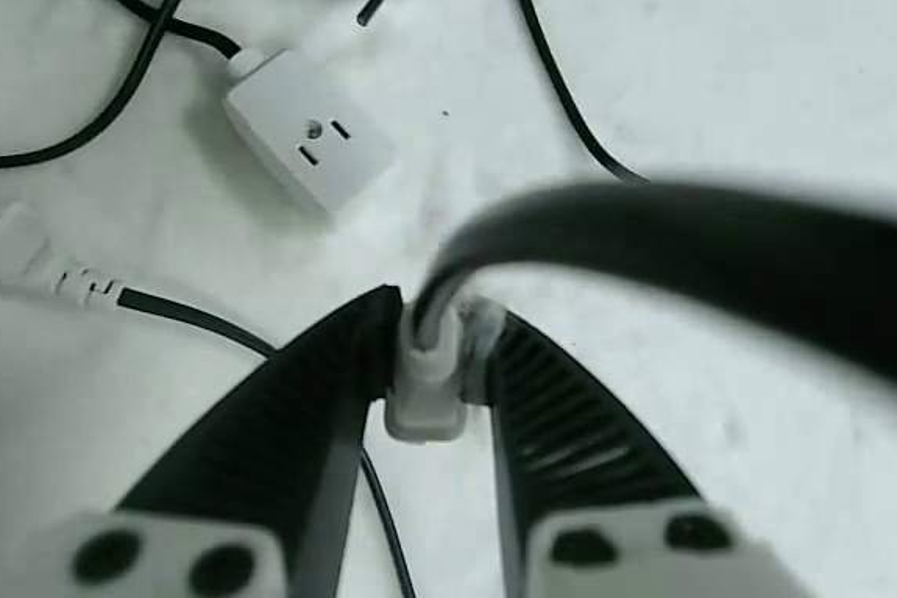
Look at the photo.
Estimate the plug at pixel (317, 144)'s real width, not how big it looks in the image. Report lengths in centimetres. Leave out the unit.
2.9

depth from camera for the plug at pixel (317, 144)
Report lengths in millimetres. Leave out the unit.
196

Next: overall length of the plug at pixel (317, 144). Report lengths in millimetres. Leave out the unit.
53

